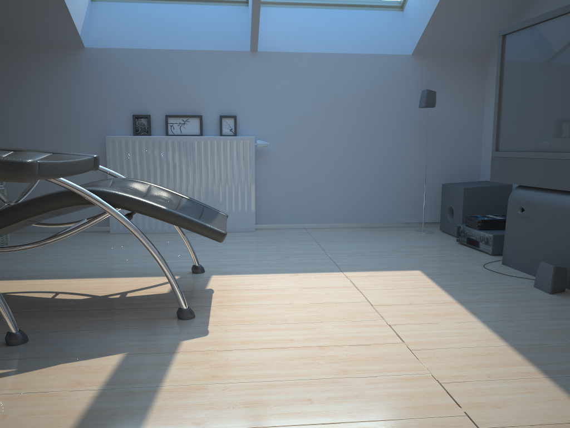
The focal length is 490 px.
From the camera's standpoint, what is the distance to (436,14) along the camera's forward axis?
380 cm

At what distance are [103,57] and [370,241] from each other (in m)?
2.59

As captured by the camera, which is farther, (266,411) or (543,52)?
(543,52)

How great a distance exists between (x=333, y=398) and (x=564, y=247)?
176 cm

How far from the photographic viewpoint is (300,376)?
156 centimetres

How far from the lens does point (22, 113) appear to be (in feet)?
13.1

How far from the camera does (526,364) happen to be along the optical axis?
5.42ft

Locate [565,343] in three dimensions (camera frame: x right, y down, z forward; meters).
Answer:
(1.04, 0.48, 1.84)

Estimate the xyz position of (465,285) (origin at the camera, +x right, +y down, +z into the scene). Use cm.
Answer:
(95, 37, 259)

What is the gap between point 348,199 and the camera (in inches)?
172

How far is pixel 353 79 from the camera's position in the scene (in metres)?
4.23

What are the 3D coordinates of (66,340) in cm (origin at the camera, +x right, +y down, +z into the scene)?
(-82, 47, 185)

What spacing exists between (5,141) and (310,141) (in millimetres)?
2507

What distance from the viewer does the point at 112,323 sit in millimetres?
2025

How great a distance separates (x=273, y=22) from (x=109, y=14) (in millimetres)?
1371

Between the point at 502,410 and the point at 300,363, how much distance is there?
24.5 inches

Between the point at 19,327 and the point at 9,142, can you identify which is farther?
the point at 9,142

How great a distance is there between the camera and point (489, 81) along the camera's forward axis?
429 cm

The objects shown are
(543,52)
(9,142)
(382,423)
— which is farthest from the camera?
(9,142)

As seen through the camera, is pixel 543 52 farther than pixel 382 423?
Yes

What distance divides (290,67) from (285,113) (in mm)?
389

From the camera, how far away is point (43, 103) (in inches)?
157

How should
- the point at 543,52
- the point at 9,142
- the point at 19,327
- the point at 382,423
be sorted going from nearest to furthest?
the point at 382,423, the point at 19,327, the point at 543,52, the point at 9,142
